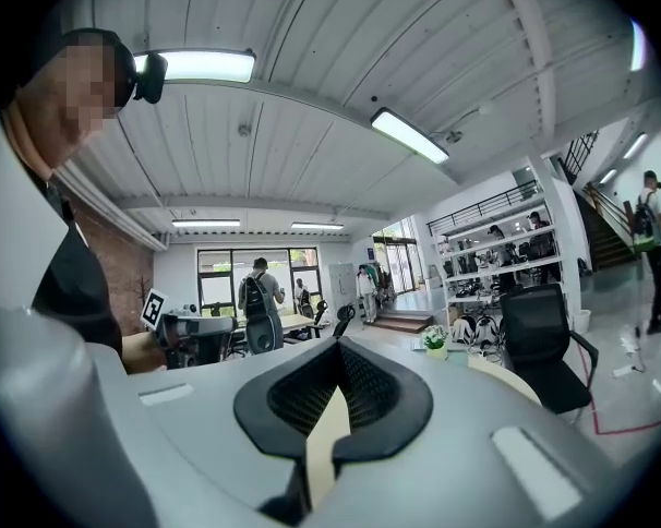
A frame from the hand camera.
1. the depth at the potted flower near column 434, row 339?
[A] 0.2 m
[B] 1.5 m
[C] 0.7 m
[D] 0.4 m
[C]
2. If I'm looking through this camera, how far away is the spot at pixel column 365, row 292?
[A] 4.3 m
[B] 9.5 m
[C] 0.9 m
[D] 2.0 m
[A]
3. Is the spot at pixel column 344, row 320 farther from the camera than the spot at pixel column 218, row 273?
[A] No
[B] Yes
[A]
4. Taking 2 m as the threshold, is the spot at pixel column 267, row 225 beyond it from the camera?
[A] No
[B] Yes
[B]
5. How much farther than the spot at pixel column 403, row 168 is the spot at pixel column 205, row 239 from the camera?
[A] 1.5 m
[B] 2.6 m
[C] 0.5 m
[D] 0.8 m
[A]
